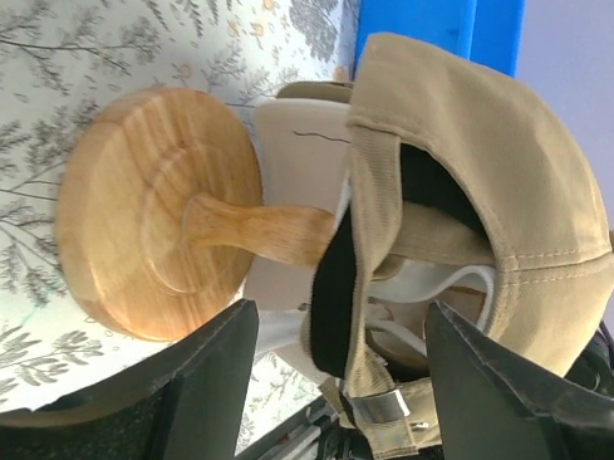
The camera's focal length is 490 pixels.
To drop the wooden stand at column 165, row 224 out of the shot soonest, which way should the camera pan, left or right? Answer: right
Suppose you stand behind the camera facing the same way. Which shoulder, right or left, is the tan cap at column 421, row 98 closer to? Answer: right
